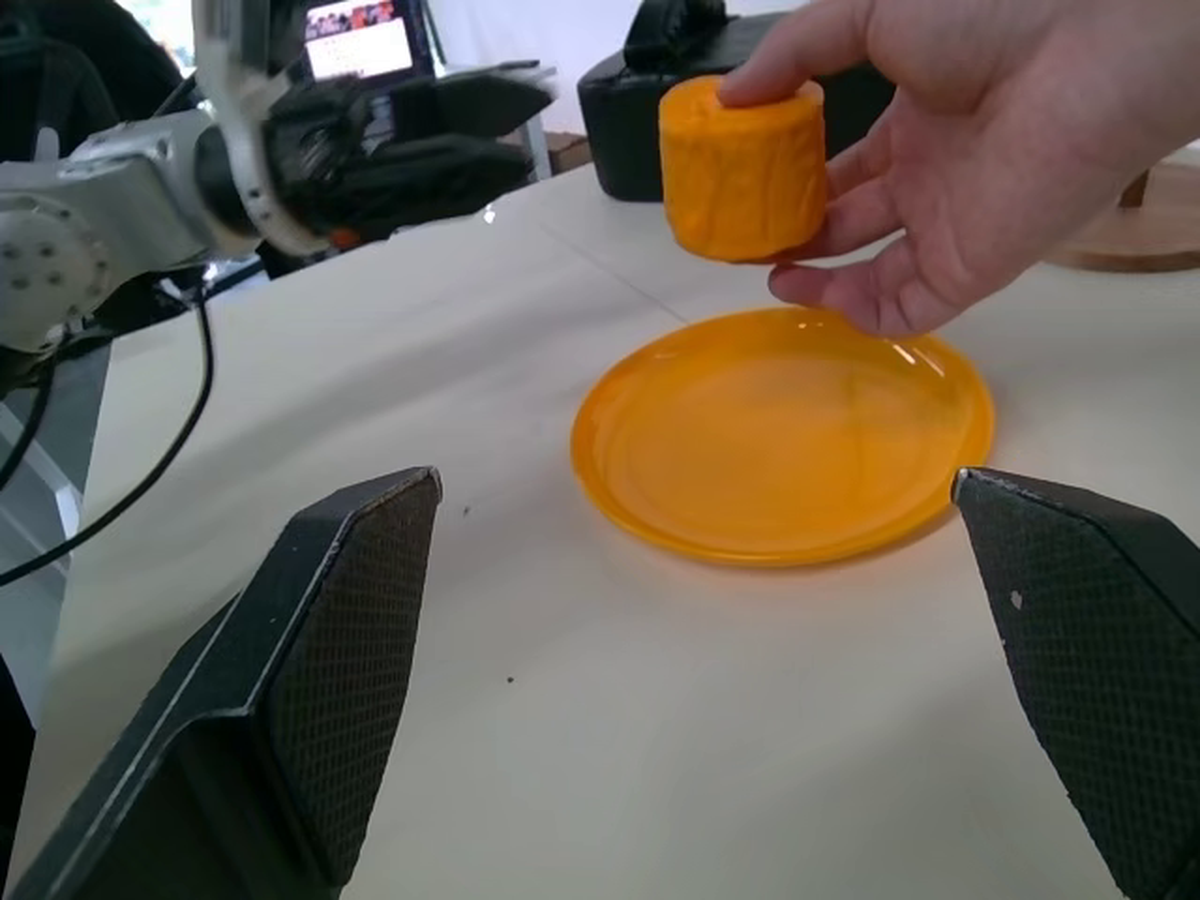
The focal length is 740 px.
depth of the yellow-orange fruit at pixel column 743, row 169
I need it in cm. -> 24.6cm
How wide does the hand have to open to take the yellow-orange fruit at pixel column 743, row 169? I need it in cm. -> 5.5cm
